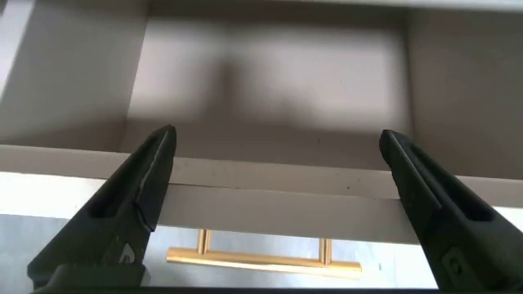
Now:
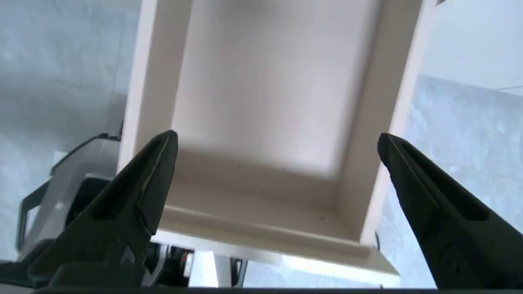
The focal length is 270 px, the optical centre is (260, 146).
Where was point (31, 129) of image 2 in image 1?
out of view
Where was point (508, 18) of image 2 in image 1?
out of view
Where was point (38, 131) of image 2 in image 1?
out of view
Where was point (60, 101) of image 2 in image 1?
out of view
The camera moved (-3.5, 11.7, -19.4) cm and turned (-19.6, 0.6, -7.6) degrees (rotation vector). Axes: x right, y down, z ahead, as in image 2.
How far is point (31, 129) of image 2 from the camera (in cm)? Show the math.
Match in image 1: out of view, so can't triangulate
Depth by eye ≈ 86.1 cm
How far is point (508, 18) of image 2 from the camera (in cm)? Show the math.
Match in image 1: out of view, so can't triangulate
Depth by eye ≈ 35.5 cm
